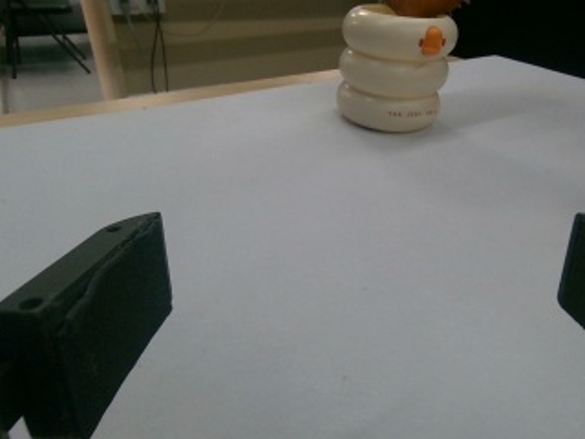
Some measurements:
1. whether point x=181, y=313 is farther from the viewer than point x=13, y=42
No.
2. Please tell me the depth of point x=406, y=154 as seen from the camera. I need it in inches.
13.4 in.
3. From the camera, how far is point x=63, y=171? I need it in inches.
11.8 in.
4. How far apart are point x=63, y=171 and point x=13, y=42 in real space, point to point? I need it in inches.
131.9 in.
5. How far apart are point x=406, y=154 and point x=286, y=154 in real space, point to point? I need it in inches.
4.1 in.
6. Point x=141, y=70 further away than point x=286, y=154?
Yes.
7. Tell me the distance from the viewpoint to point x=214, y=348. I need it in inches.
6.9 in.
